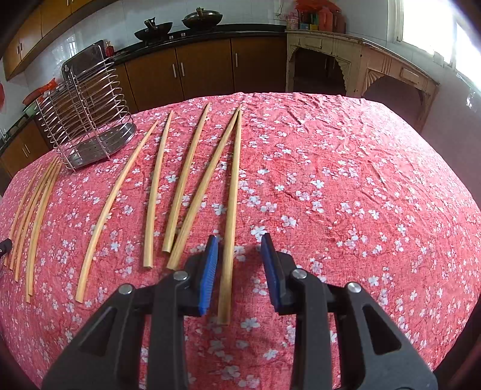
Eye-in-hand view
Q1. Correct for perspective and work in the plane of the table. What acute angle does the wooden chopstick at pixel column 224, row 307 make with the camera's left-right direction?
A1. 88 degrees

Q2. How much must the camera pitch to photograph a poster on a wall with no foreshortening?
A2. 50 degrees

